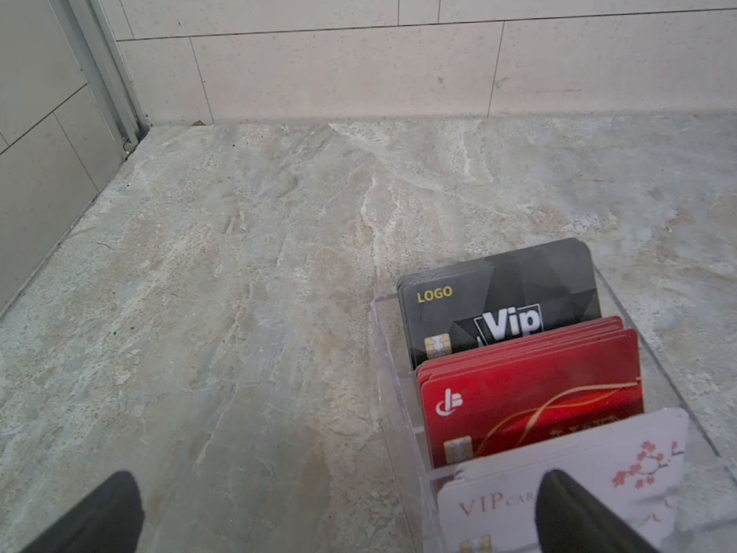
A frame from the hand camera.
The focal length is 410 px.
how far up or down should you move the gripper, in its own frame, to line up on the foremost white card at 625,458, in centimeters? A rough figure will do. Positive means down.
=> 3
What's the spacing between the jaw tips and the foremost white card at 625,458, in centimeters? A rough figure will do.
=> 11
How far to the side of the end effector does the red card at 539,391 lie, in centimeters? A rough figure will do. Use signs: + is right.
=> 8
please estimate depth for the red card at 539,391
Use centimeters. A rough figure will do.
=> 15
